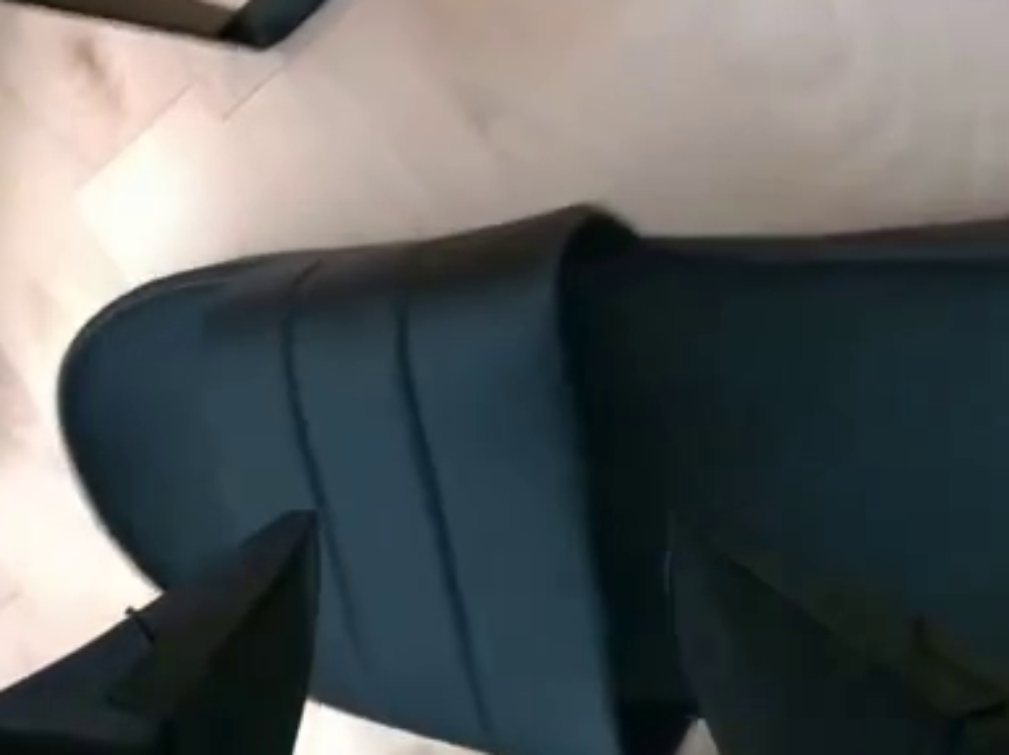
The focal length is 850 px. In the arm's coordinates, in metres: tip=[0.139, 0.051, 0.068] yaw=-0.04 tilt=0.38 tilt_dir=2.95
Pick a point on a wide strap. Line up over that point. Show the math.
Wide strap: pixel (390, 385)
Spot straight below the gripper: (539, 470)
Offset right in the image ≈ -0.025 m
Offset up in the image ≈ 0.010 m
Image right, in the arm's axes = (cos(yaw), sin(yaw)) = (cos(-0.04), sin(-0.04)) = (0.999, -0.040)
Image up, in the arm's axes = (-sin(yaw), cos(yaw)) = (0.040, 0.999)
Move = offset right * image right + offset up * image up = -0.025 * (0.999, -0.040) + 0.010 * (0.040, 0.999) = (-0.025, 0.011) m
New position = tip + move = (0.139, 0.051) + (-0.025, 0.011) = (0.114, 0.062) m
Length of the move = sqrt((-0.025)^2 + 0.011^2) = 0.027 m
Lined up already (within 0.02 m)? 0.027 >= 0.02, so no
